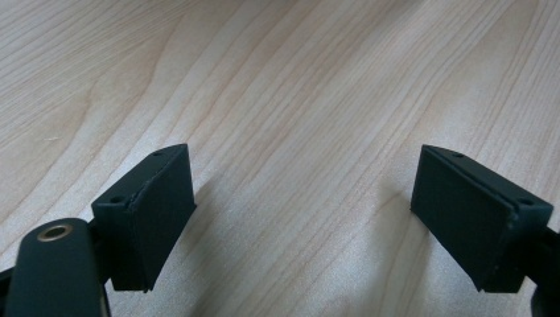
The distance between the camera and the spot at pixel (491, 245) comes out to 2.4 inches.
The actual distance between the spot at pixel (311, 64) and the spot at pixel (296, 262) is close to 3.4 inches.
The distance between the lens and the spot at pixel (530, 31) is 5.7 inches.
